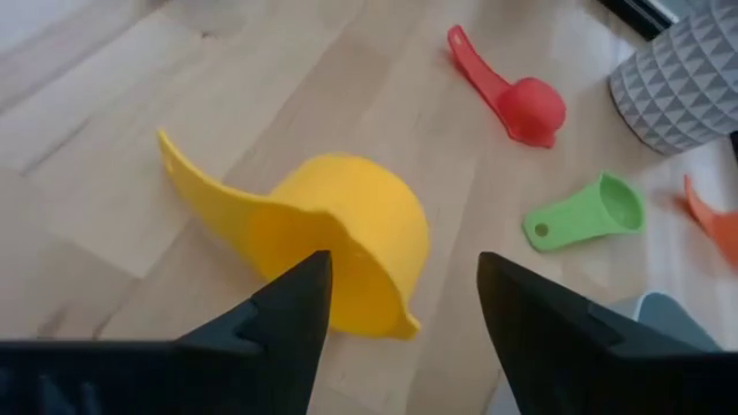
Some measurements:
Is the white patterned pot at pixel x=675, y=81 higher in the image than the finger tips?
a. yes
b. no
a.
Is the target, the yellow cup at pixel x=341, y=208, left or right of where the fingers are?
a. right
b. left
b.
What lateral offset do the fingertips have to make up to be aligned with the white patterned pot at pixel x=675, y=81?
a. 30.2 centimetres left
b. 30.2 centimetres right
b.
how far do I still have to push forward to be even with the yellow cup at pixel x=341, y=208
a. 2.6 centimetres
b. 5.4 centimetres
a.
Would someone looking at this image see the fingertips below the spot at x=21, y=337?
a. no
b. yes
a.
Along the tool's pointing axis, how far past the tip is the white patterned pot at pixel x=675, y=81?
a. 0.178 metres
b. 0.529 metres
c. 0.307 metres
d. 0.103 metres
c.
